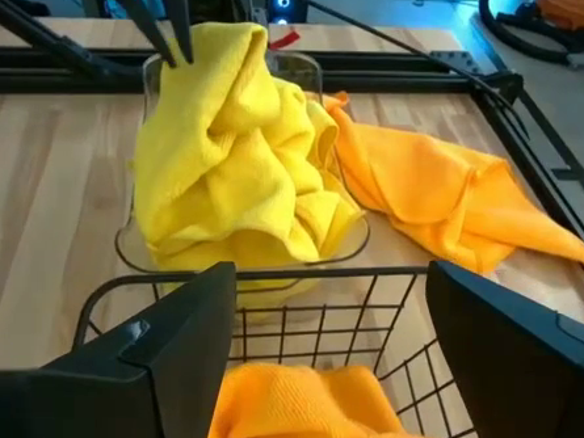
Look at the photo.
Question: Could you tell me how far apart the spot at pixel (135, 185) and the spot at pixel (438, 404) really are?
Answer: About 27.5 cm, straight-line.

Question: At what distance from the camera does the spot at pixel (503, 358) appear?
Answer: That's 7.5 cm.

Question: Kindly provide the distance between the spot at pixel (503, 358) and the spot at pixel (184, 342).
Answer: They're about 5.5 cm apart.

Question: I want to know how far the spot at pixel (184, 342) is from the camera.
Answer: Roughly 7.1 cm.

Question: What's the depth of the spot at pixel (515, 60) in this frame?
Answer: I'd say 227.7 cm.

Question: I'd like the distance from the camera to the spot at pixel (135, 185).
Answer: It's about 29.8 cm away.

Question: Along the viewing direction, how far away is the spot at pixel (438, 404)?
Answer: About 32.4 cm from the camera.

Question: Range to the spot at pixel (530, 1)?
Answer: Estimated at 255.0 cm.

